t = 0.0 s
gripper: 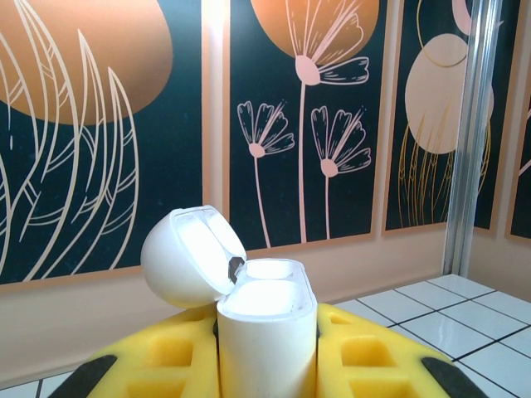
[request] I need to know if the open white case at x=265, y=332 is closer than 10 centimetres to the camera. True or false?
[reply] true
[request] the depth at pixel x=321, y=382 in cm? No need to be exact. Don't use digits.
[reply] six centimetres
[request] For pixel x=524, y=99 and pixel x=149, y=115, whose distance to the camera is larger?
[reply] pixel x=524, y=99
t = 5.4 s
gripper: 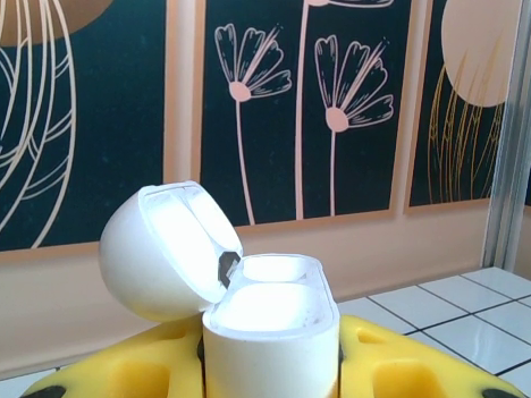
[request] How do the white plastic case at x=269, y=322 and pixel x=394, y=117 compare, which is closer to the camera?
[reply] the white plastic case at x=269, y=322
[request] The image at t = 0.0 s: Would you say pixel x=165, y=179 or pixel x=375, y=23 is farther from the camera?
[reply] pixel x=375, y=23
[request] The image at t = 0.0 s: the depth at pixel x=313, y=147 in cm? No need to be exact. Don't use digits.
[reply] fifty-seven centimetres
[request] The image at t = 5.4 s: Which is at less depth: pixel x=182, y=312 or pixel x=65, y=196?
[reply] pixel x=182, y=312
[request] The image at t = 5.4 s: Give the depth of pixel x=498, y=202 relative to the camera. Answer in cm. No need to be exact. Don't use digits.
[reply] eighty-one centimetres
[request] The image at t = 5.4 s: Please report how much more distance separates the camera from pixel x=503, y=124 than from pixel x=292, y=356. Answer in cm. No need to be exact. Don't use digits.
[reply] seventy-two centimetres
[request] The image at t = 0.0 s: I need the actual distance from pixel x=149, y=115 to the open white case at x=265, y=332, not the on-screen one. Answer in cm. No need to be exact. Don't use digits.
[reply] forty-three centimetres
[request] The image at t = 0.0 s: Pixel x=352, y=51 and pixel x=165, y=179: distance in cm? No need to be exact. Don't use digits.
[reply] forty centimetres
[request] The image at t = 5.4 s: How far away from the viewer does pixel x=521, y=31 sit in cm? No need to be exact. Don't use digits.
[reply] seventy-four centimetres
